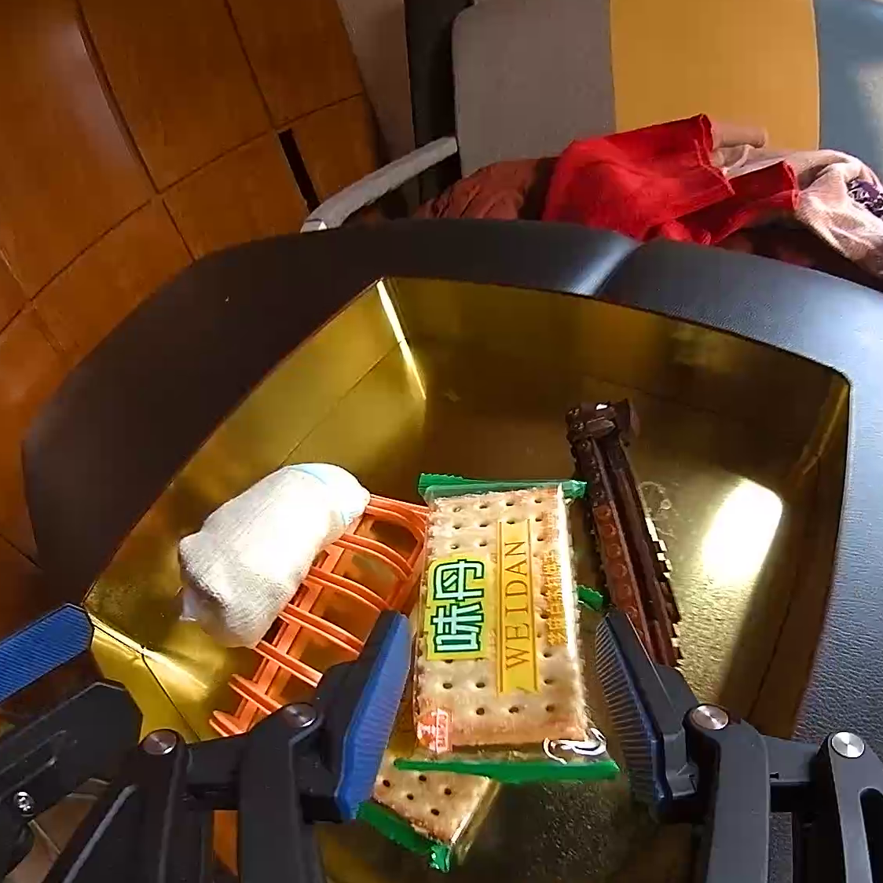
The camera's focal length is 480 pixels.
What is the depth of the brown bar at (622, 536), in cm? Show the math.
Physical size ≈ 2.2 cm
Edges: (595, 543), (653, 530)
Size in the image = √((653 - 595)² + (543 - 530)²) = 59 px
Depth = focal length · physical size / size in the image = 480 · 2.2 / 59 = 17.9 cm
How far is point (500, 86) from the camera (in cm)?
73.9
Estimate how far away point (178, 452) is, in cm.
33.2
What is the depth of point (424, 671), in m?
0.133
